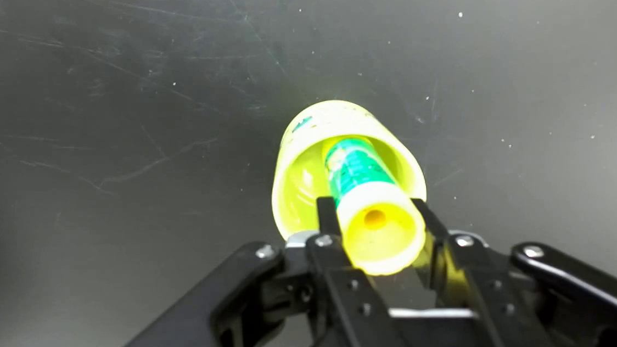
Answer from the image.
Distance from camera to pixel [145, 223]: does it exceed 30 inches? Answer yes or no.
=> no
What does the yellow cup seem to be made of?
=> It seems to be made of smooth plastic.
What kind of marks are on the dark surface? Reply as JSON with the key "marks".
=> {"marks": ["light scratches", "small white specks"]}
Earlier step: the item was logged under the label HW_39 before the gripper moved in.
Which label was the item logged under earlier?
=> The item was logged under the label HW_39.
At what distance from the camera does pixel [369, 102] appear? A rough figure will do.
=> approximately 12 inches
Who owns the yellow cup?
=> Can't tell from the photo.
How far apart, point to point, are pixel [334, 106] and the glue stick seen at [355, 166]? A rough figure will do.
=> approximately 4 inches
